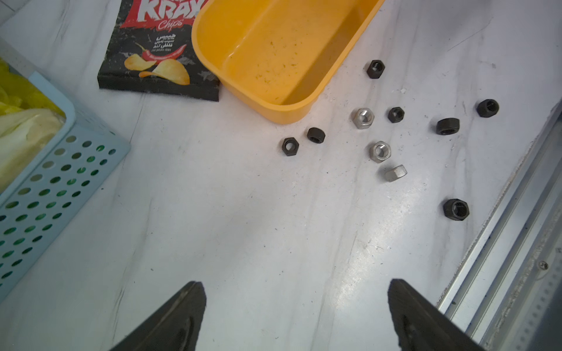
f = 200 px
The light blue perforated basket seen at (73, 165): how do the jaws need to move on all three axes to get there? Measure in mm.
Left by 230 millimetres, up by 3 millimetres and forward by 130 millimetres
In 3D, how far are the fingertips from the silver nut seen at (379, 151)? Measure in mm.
226 millimetres
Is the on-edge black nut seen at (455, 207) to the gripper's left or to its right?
Right
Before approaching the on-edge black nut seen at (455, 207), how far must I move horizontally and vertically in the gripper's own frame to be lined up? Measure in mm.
Right by 219 millimetres and down by 64 millimetres
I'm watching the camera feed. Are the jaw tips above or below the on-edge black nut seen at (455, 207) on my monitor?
Below
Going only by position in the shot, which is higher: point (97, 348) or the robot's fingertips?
The robot's fingertips
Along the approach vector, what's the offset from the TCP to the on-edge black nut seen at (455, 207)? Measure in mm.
150 millimetres
